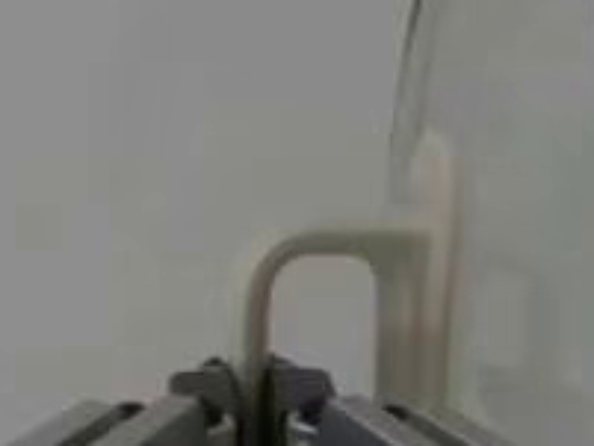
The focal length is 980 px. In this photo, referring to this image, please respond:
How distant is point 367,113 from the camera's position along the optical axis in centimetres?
55.7

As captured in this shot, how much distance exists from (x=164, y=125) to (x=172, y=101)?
15 millimetres

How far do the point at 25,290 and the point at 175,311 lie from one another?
0.301 feet

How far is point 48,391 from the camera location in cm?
58.3

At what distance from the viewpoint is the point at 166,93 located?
55.9 cm

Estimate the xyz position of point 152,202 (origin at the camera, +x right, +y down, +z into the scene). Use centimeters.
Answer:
(-8.6, -1.3, 56.7)

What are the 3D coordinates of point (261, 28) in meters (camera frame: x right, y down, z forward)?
(-0.021, -0.112, 0.552)

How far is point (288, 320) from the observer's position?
0.572m

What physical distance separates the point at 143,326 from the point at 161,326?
1.1 centimetres

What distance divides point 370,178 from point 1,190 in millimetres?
218

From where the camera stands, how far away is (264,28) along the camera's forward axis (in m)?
0.552

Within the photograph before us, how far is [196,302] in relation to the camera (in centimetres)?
57.4

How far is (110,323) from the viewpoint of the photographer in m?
0.577

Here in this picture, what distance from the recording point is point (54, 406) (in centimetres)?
58.5
